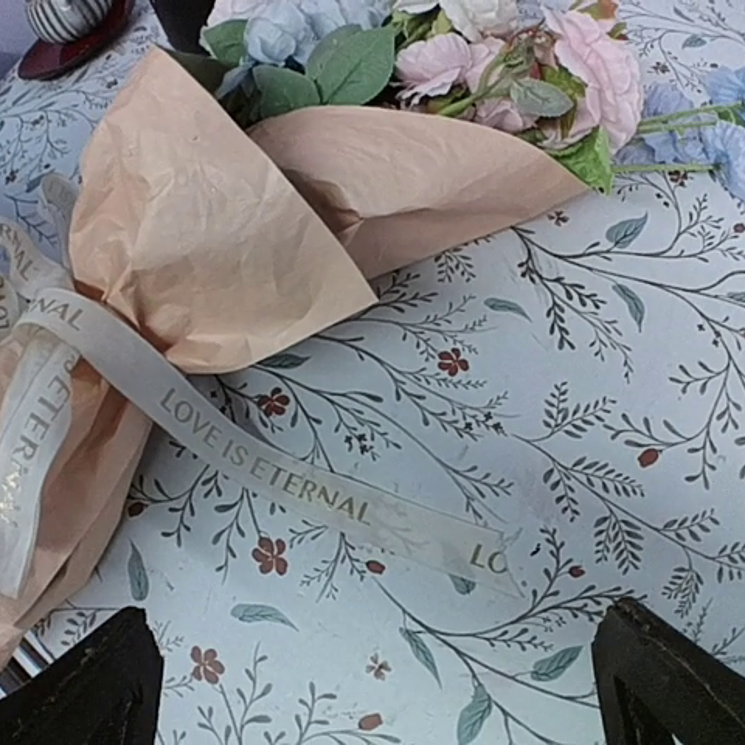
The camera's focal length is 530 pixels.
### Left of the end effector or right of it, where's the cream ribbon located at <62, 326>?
Left.

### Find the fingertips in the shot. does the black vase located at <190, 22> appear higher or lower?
Higher.

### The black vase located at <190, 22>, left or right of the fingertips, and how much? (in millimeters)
Left by 145 millimetres.

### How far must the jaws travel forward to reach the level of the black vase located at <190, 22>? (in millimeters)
371 millimetres.

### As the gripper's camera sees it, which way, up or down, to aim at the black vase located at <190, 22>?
Up.

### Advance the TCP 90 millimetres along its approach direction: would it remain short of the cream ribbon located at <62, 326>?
Yes.

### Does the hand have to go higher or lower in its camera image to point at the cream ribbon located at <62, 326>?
Up.

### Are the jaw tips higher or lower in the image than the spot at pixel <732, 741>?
Higher.

